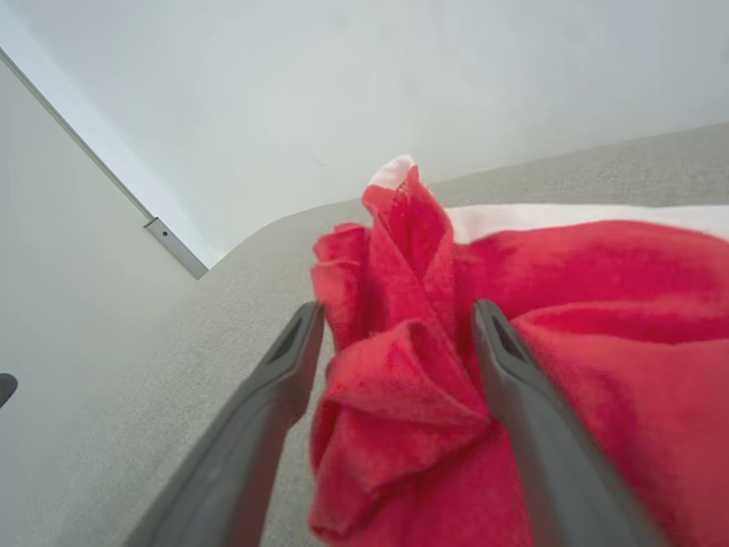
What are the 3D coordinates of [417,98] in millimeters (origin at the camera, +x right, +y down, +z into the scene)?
(67, -225, 475)

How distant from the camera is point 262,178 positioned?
2.478 ft

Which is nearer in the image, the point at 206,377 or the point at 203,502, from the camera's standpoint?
the point at 203,502

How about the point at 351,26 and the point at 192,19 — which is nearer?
the point at 351,26

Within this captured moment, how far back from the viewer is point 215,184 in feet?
2.797

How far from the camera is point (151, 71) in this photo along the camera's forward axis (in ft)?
2.356

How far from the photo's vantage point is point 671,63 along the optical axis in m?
0.308

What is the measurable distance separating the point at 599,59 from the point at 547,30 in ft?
0.196

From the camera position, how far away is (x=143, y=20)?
0.637 metres

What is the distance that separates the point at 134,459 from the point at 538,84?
0.477 m

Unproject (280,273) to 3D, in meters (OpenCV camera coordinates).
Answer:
(-0.070, 0.001, 0.324)

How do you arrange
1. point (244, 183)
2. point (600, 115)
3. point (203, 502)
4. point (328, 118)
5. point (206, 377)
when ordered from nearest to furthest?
point (203, 502) → point (206, 377) → point (600, 115) → point (328, 118) → point (244, 183)

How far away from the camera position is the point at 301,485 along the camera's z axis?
160 millimetres

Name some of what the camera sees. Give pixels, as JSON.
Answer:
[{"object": "garment", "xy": [646, 303]}]

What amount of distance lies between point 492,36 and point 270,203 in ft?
1.780

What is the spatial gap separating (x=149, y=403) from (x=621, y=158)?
35.5 cm

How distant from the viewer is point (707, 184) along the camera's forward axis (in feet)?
0.559

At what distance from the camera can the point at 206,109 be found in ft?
2.303
